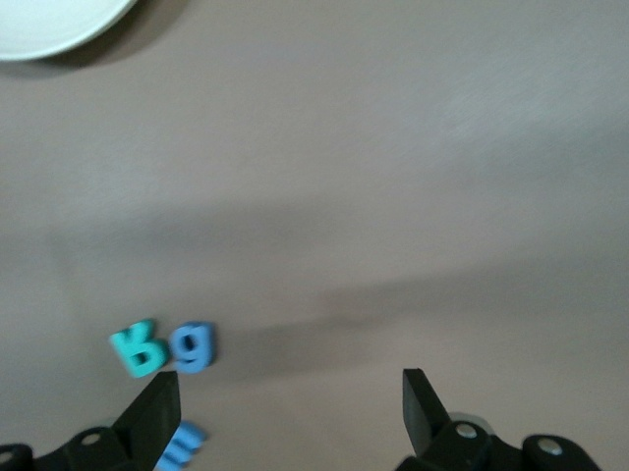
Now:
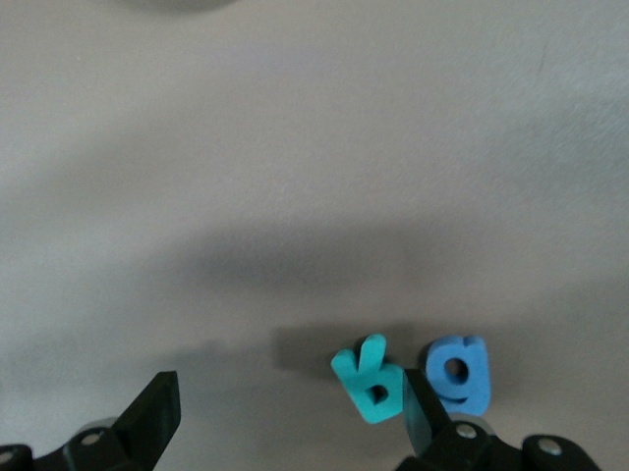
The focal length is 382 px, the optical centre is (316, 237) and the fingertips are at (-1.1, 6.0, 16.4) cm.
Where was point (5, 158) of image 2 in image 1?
out of view
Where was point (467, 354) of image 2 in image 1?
[195, 332]
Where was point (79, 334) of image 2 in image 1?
out of view
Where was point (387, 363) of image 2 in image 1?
[152, 338]
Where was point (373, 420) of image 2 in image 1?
[138, 375]
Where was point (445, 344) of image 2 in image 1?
[184, 326]
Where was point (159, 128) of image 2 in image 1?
out of view
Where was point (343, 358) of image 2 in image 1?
[119, 334]
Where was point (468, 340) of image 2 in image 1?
[198, 323]
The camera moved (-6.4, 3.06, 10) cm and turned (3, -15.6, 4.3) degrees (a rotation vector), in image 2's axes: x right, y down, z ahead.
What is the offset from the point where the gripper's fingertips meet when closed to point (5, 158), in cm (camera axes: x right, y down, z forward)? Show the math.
Same point in image 1: out of view, so can't triangulate
Depth ≈ 23.1 cm
Right of the camera ≈ -19.1 cm
Down from the camera ≈ -4.8 cm
From the fingertips = (right, down, depth) - fingertips = (-19.1, -4.8, 23.1) - (-1.1, 6.0, 16.4) = (-18.0, -10.8, 6.7) cm
Between the fingers? no
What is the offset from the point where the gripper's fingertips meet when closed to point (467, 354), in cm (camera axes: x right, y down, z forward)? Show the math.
Same point in image 1: (195, 332)
Lens distortion: small
Corrected for the turn = (195, 332) rotated by (-3, 15.6, -4.3) degrees = (310, 354)
Disparity in x = 310 - 467 = -157 px
Pixels from centre = 310 - 316 = -6 px
Depth = (focal length × move right - pixels from centre × move ahead) / disparity = (382 × (-6.4) - (-6) × 10) / (-157) = (-2444.8 - (-60)) / (-157) = -2384.8 / (-157) = 15.2 cm
Right of the camera = (x - centre x) × depth / focal length = (467 - 316) × 15.2 / 382 = 6.0 cm
Down from the camera = (y - centre y) × depth / focal length = (354 - 237) × 15.2 / 382 = 4.7 cm
From the fingertips = (right, down, depth) - fingertips = (6.0, 4.7, 15.2) - (-1.1, 6.0, 16.4) = (7.1, -1.3, -1.2) cm
Between the fingers? no
